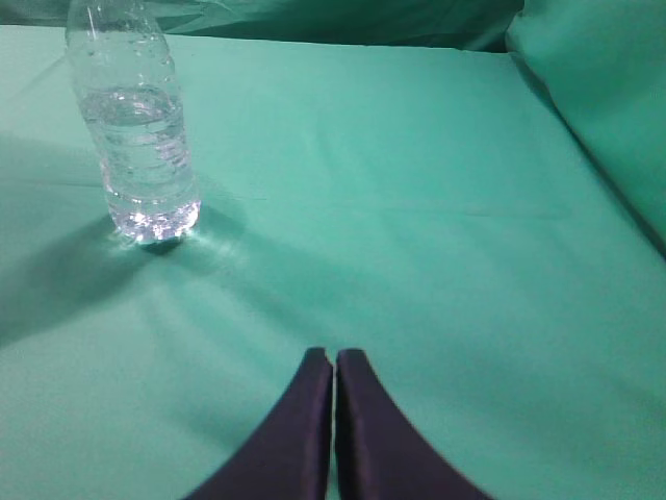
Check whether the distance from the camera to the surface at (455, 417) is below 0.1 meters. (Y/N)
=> N
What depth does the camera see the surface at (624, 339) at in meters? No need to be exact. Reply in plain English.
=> Along the camera's viewing axis, the surface at (624, 339) is 0.28 meters out.
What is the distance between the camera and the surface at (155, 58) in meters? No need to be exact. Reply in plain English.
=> From the lens, the surface at (155, 58) is about 0.25 meters away.
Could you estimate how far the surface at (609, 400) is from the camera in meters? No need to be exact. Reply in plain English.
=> The depth of the surface at (609, 400) is 0.25 meters.
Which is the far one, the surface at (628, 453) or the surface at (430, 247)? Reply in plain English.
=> Between the surface at (628, 453) and the surface at (430, 247), the more distant from the lens is the surface at (430, 247).
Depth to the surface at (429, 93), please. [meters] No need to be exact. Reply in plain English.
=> From the lens, the surface at (429, 93) is about 0.52 meters away.
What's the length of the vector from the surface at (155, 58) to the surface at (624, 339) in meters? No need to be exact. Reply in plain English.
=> Measured point to point, the surface at (155, 58) and the surface at (624, 339) are 0.28 meters apart.
